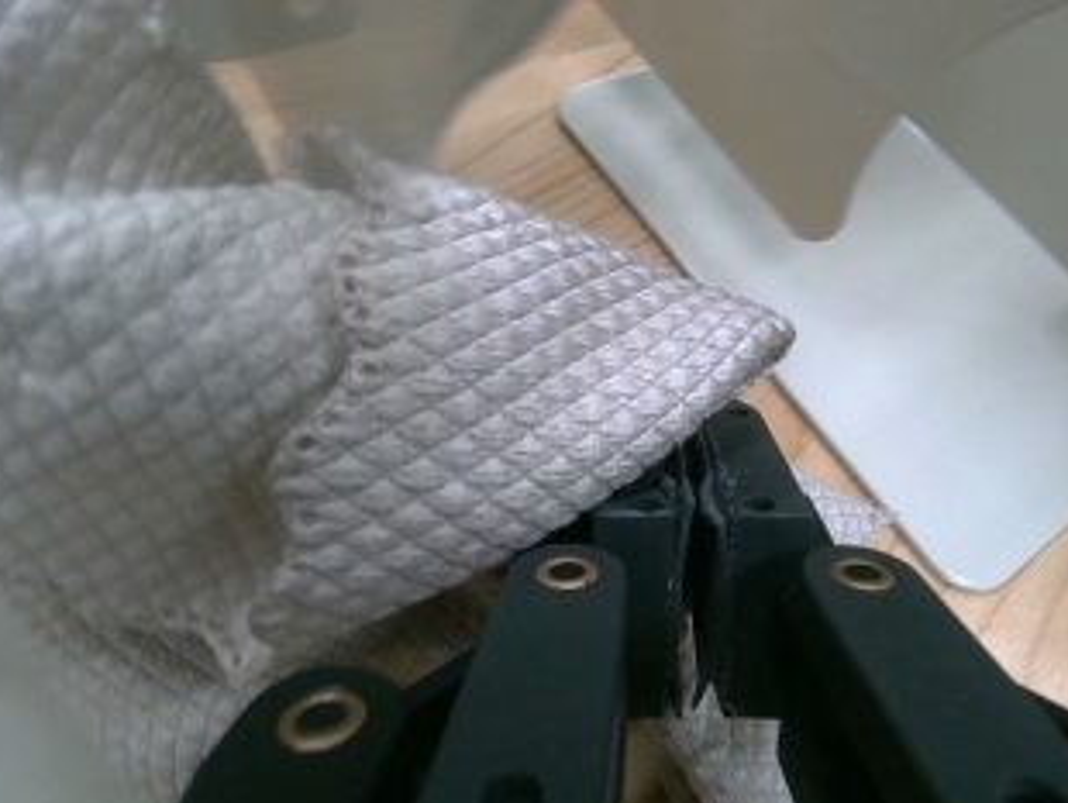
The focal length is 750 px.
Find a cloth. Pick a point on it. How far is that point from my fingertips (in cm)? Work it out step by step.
Where the fingertips would meet: at (665, 457), depth: about 11.2 cm
Cloth: at (253, 394), depth: about 7.6 cm
Ahead = object depth - fingertip depth = 7.6 - 11.2 = -3.6 cm
Right of the fingertips: about -4.5 cm
Down from the fingertips: about -0.9 cm
Total distance = sqrt(ahead^2 + right^2 + down^2) = sqrt((-3.6)^2 + (-4.5)^2 + (-0.9)^2) = 5.8 cm
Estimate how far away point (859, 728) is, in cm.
5.8
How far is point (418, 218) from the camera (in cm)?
8.5
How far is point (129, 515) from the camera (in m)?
0.076
